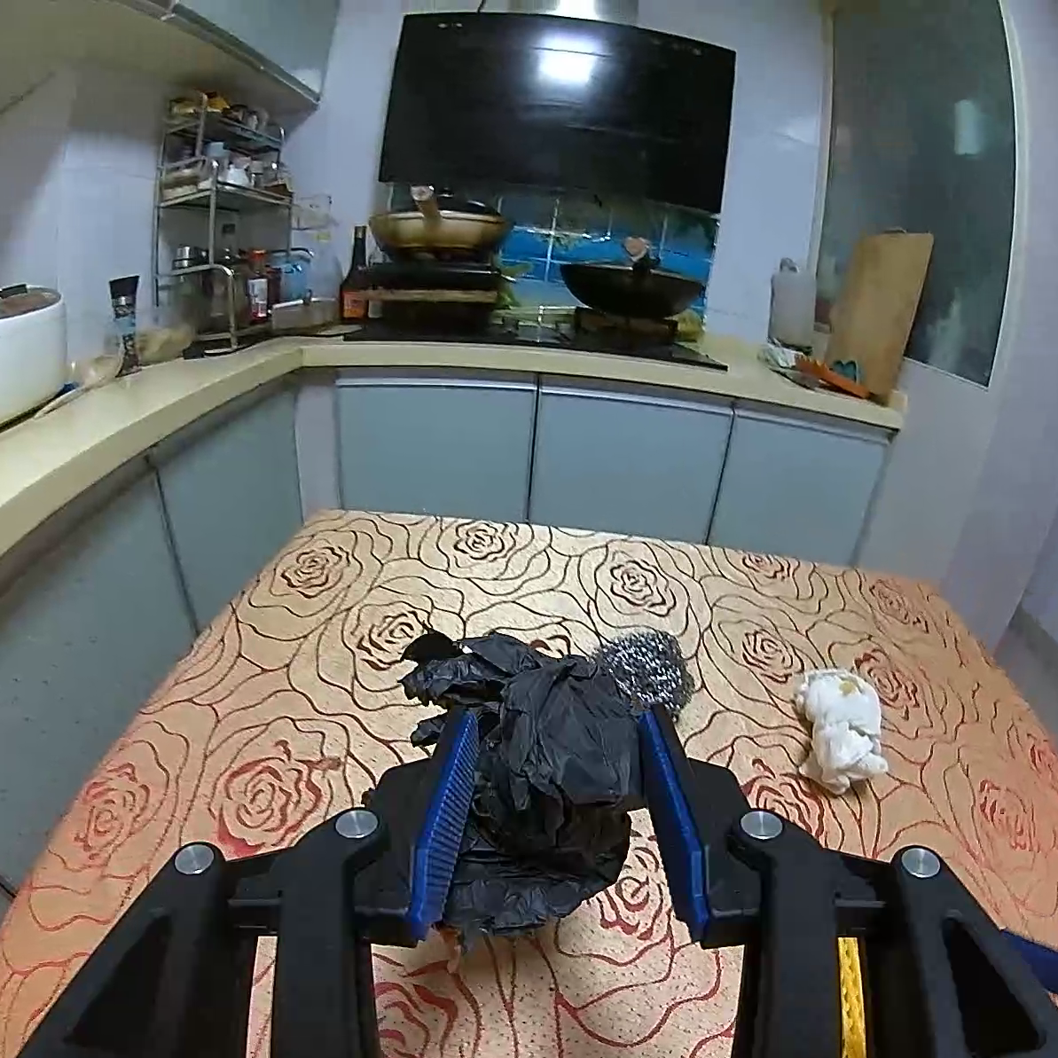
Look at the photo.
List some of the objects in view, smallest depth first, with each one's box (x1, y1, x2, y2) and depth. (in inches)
crumpled white tissue: [794, 669, 889, 795]; 10.3 in
frying pan: [370, 187, 512, 262]; 34.4 in
wooden cutting board: [827, 232, 934, 398]; 36.7 in
black wok: [560, 263, 705, 319]; 37.4 in
dark glass bottle: [340, 225, 369, 323]; 46.6 in
yellow object: [675, 309, 705, 341]; 51.9 in

